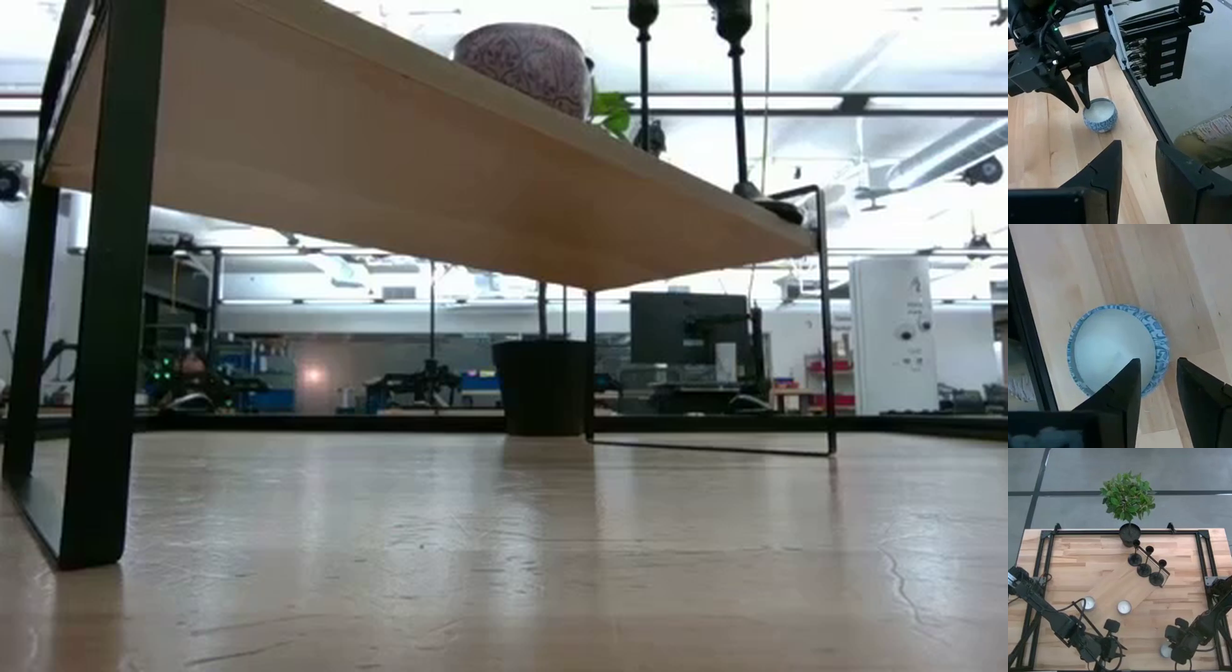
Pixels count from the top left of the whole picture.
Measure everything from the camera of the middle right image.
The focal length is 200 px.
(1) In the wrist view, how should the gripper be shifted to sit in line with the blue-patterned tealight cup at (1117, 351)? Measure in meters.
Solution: Getting the TCP in line with the blue-patterned tealight cup at (1117, 351) takes 0.027 metres to the left and 0.004 metres up.
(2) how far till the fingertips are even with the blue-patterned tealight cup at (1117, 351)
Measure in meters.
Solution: Counting only the direction the gripper points, the blue-patterned tealight cup at (1117, 351) is ahead of the jaw tips by 0.015 metres.
